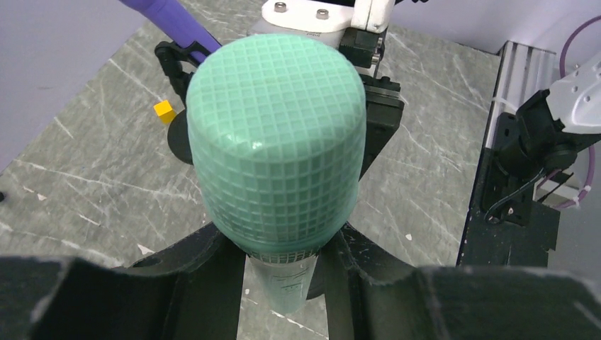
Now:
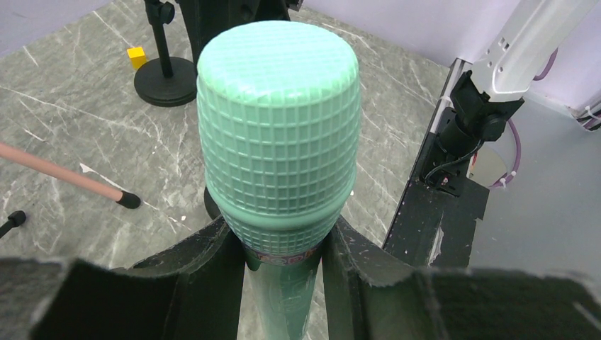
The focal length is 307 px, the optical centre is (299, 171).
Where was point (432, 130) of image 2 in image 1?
[488, 145]
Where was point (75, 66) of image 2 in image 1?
[107, 131]
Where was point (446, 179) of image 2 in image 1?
[512, 209]
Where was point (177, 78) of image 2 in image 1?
hidden
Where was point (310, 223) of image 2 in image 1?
moved
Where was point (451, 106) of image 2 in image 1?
[507, 111]
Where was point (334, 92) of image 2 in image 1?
moved
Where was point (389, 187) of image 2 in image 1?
[448, 224]
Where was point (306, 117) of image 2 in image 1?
moved
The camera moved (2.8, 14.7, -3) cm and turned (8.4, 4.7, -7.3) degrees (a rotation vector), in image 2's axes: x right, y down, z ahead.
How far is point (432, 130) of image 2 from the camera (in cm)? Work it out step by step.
Same point in image 1: (488, 145)
Lens distortion: small
With the camera's turn undone = (488, 145) rotated by (-8.4, -4.7, 7.3) degrees = (454, 212)
Shift in y = 212 − 130 = 82 px
Pixels from centre = 212 − 171 = 41 px
Depth = (focal length × move down − pixels from centre × move ahead) / shift = (307 × 14.7 − 41 × (-3)) / 82 = (4512.9 − (-123)) / 82 = 4635.9 / 82 = 56.5 cm
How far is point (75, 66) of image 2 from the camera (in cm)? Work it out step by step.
Same point in image 1: (107, 131)
Lens distortion: small
With the camera's turn undone = (107, 131) rotated by (-8.4, -4.7, 7.3) degrees = (77, 149)
Shift in y = 149 − 66 = 83 px
Pixels from centre = 149 − 171 = -22 px
Depth = (focal length × move down − pixels from centre × move ahead) / shift = (307 × 14.7 − (-22) × (-3)) / 83 = (4512.9 − 66) / 83 = 4446.9 / 83 = 53.6 cm
